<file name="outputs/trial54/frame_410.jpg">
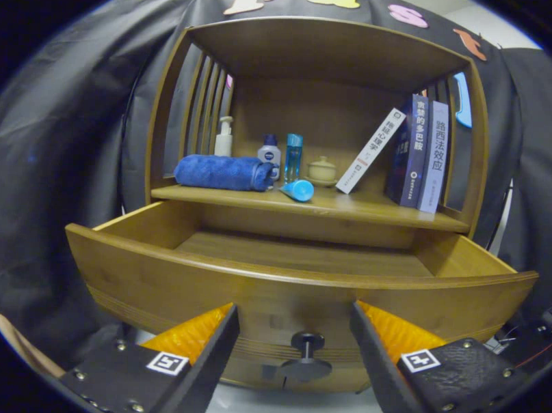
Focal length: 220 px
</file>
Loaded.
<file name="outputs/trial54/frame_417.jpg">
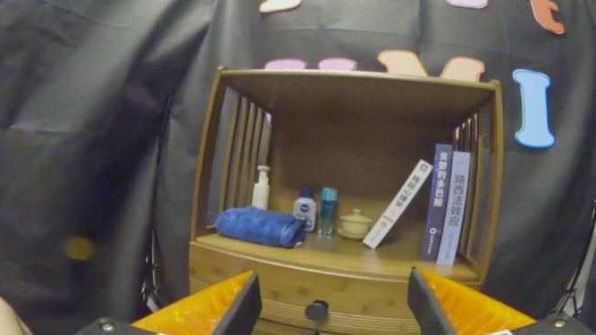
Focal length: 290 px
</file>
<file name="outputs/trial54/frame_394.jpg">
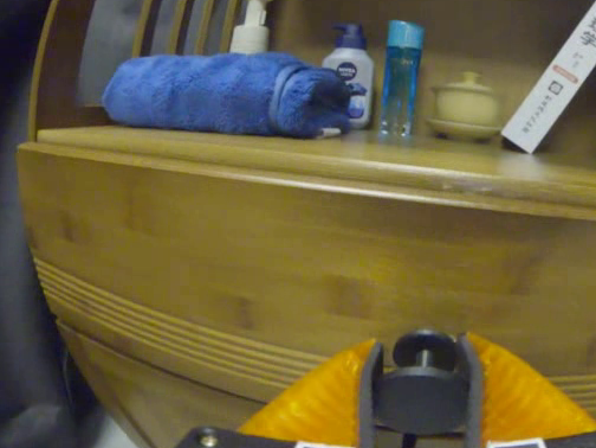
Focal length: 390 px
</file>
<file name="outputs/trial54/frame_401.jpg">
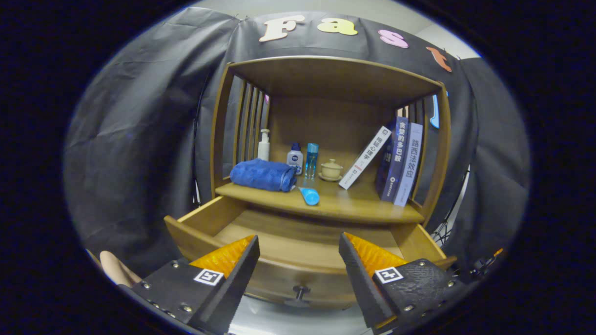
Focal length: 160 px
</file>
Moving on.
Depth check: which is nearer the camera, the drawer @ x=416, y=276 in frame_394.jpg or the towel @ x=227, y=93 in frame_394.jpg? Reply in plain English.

Of the towel @ x=227, y=93 in frame_394.jpg and the drawer @ x=416, y=276 in frame_394.jpg, the one nearer the lens is the drawer.

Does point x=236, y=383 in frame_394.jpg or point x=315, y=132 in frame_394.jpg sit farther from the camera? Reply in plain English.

Comparing point x=315, y=132 in frame_394.jpg and point x=236, y=383 in frame_394.jpg, the more distant object is point x=315, y=132 in frame_394.jpg.

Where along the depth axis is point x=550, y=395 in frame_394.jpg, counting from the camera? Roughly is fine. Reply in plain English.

The scene depth at point x=550, y=395 in frame_394.jpg is 8 centimeters.

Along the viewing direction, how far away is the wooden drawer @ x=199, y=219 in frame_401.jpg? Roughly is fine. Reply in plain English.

The distance from the camera to the wooden drawer @ x=199, y=219 in frame_401.jpg is 28 centimeters.

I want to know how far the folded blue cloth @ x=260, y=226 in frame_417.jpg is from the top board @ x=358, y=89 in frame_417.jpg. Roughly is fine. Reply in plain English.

distance from the folded blue cloth @ x=260, y=226 in frame_417.jpg to the top board @ x=358, y=89 in frame_417.jpg is roughly 37 centimeters

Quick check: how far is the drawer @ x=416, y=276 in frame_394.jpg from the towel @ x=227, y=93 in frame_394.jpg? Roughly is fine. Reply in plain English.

The 3D distance between the drawer @ x=416, y=276 in frame_394.jpg and the towel @ x=227, y=93 in frame_394.jpg comes to 16 centimeters.

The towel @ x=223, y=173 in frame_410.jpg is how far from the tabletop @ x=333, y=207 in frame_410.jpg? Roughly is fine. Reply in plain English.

Straight-line distance, the tabletop @ x=333, y=207 in frame_410.jpg to the towel @ x=223, y=173 in frame_410.jpg: 19 centimeters.

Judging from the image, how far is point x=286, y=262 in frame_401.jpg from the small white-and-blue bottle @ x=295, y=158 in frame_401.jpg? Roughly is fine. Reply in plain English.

The real-world distance between point x=286, y=262 in frame_401.jpg and the small white-and-blue bottle @ x=295, y=158 in frame_401.jpg is approximately 45 centimeters.

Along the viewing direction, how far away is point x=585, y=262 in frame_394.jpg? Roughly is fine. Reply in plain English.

Along the camera's viewing axis, point x=585, y=262 in frame_394.jpg is 11 centimeters out.

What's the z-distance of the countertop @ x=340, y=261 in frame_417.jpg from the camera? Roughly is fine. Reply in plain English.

The distance between the lens and the countertop @ x=340, y=261 in frame_417.jpg is 50 centimeters.

